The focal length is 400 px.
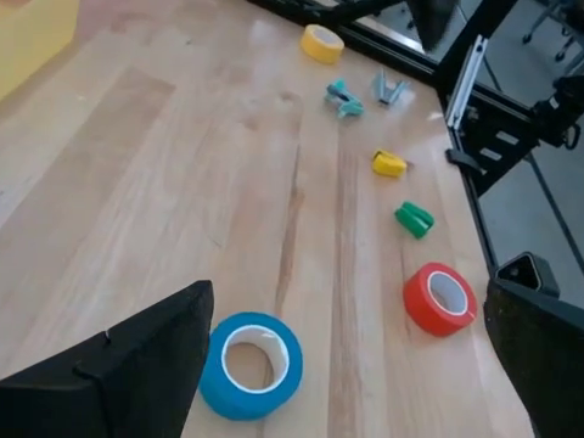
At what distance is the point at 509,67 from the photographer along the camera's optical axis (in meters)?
3.785

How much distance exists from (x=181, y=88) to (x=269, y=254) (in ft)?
0.698

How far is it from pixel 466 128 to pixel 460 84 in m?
0.123

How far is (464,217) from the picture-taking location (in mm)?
462

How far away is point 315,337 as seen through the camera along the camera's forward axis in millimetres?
288

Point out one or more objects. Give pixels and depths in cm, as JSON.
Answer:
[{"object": "blue tape", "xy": [251, 364], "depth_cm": 25.7}]

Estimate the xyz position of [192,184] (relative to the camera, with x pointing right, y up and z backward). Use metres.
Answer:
(-0.083, 0.029, -0.337)

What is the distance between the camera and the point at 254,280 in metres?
0.299

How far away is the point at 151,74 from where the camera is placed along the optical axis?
1.340ft

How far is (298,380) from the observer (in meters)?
0.237

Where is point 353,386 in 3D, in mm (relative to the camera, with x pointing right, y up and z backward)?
(43, -118, -274)

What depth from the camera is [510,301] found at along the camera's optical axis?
90 mm

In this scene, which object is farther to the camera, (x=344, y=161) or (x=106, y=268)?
(x=344, y=161)

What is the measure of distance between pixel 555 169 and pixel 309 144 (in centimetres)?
333.8

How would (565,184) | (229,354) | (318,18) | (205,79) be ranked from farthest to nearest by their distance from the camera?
(565,184) > (318,18) > (205,79) > (229,354)

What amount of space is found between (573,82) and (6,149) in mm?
801

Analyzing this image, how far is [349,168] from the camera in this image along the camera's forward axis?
17.14 inches

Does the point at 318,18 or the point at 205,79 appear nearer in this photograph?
the point at 205,79
